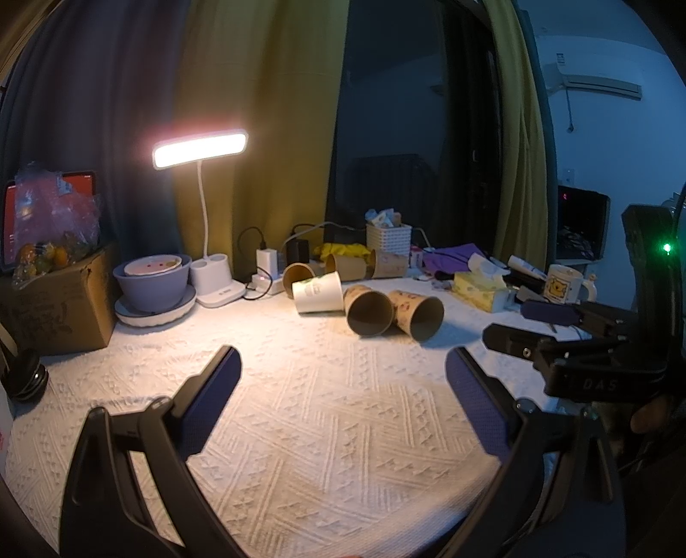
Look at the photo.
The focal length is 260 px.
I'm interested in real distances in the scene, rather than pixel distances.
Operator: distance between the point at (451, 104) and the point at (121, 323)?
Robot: 155.4 centimeters
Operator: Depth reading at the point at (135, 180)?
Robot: 37.8 centimeters
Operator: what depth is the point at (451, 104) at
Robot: 105.4 centimeters
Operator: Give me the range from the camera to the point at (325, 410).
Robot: 25.4 centimeters
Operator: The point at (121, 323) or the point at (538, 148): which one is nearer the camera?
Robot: the point at (121, 323)
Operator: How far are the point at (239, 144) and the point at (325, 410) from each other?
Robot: 40.1 centimeters
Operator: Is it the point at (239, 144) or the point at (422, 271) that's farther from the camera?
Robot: the point at (422, 271)
